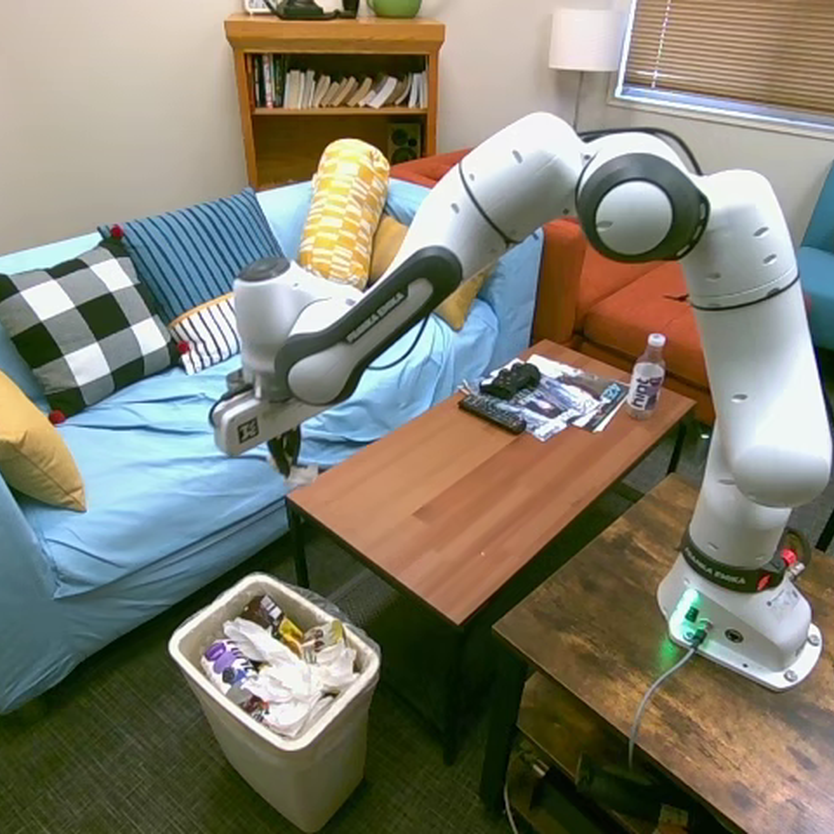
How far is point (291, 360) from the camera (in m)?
0.81
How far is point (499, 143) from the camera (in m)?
0.72
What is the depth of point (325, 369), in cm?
80.6
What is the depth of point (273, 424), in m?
0.99
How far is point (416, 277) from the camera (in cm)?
75.3
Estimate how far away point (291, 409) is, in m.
1.00
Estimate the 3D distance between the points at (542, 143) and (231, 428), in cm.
54.0
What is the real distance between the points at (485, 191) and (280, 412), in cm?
44.4
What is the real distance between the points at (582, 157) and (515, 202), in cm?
8.1
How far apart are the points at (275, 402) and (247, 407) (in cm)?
4.2
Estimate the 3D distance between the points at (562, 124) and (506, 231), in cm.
13.3
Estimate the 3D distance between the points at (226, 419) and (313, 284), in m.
0.22
